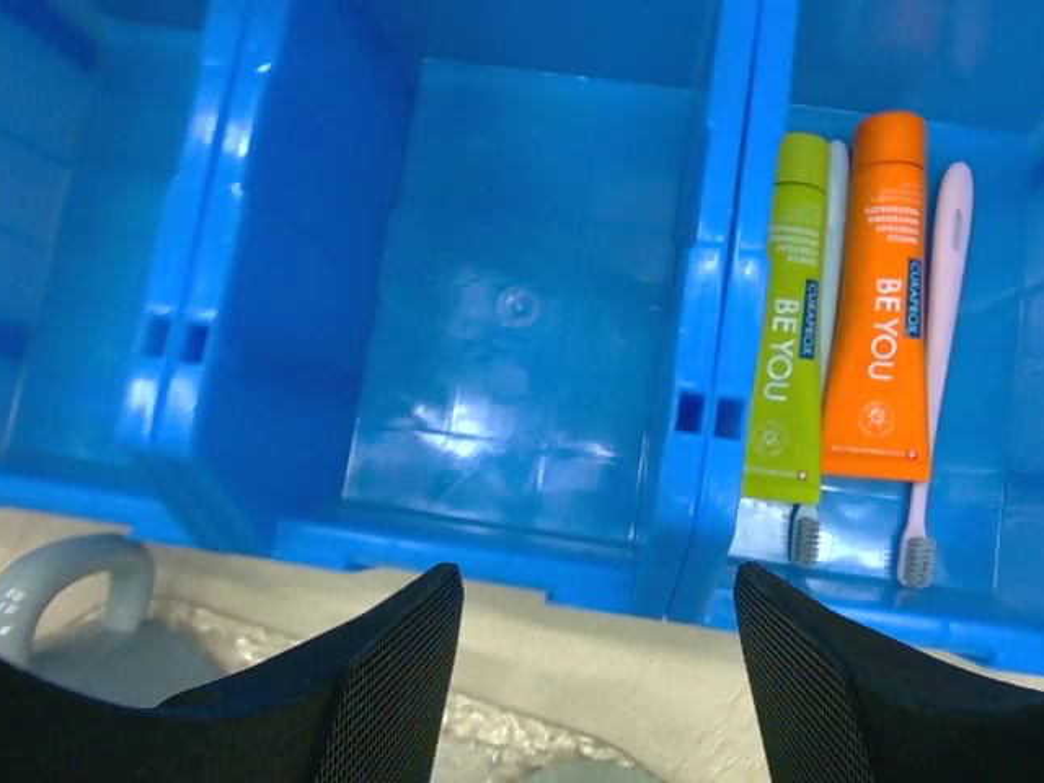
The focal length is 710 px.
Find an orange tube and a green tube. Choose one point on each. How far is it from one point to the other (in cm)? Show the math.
Orange tube: at (878, 384), depth ≈ 28.6 cm
Green tube: at (782, 477), depth ≈ 28.6 cm
Gap across the image ≈ 5.4 cm
Depth gap = 28.6 − 28.6 = 0.0 cm
Straight-line distance = √(gap across the image² + depth gap²) = √(5.4² + 0.0²) = 5.4 cm
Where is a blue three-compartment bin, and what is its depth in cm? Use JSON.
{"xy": [335, 243], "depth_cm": 26.3}
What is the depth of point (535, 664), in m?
0.294
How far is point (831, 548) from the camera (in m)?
0.294
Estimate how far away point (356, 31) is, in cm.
25.6
